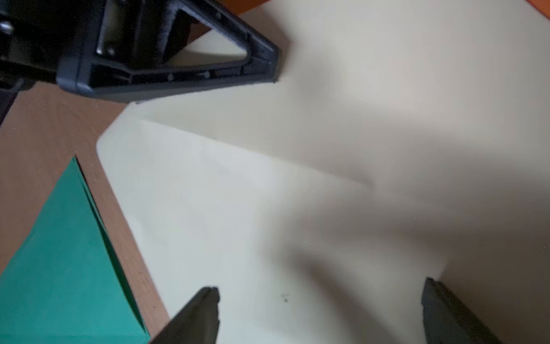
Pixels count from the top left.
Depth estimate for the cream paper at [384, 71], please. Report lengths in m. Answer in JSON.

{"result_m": 0.112}

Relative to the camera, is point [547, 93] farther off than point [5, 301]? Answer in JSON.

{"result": false}

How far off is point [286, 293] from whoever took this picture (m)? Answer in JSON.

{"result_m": 0.128}

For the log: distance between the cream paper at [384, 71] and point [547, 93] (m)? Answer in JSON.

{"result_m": 0.058}

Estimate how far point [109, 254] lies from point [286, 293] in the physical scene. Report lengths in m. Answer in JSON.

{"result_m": 0.148}

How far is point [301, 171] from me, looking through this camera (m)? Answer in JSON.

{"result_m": 0.129}

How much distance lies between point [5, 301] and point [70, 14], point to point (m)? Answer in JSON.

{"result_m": 0.282}

